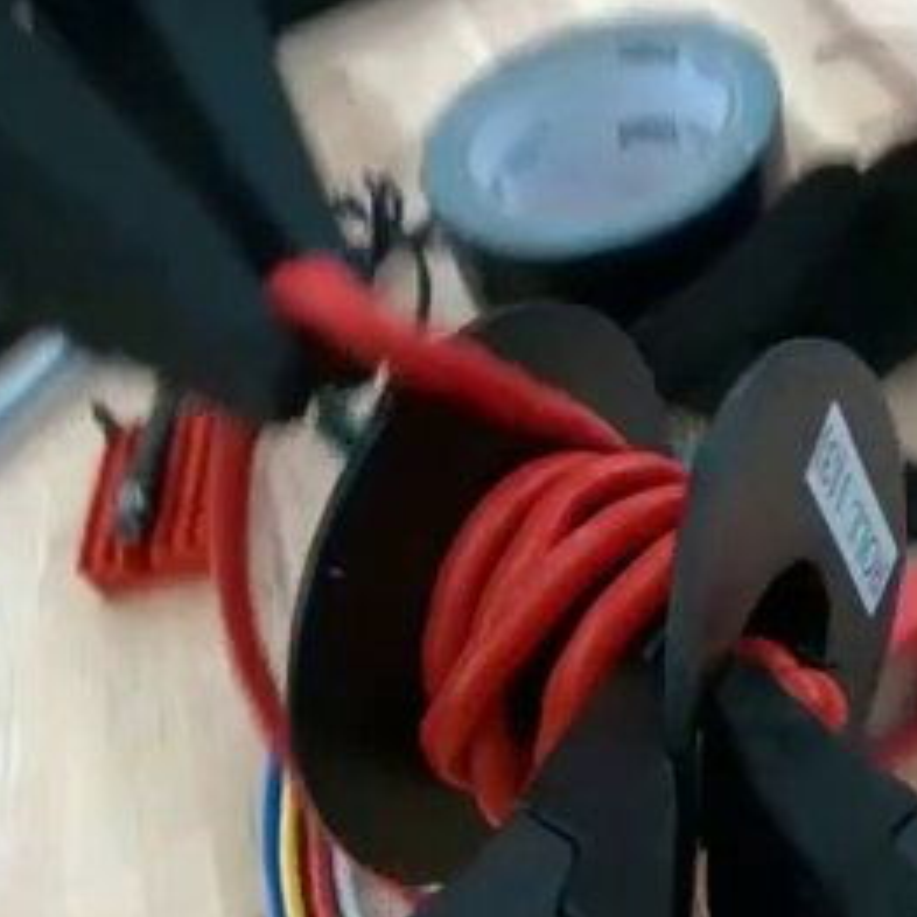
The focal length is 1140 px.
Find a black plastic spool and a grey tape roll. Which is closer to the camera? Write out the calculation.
Black plastic spool: at (761, 575), depth ≈ 10.7 cm
Grey tape roll: at (607, 152), depth ≈ 37.2 cm
Compare the depths: 10.7 < 37.2
Answer: black plastic spool
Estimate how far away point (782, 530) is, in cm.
11.1
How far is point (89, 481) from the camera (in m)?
0.40
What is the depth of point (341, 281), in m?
0.10
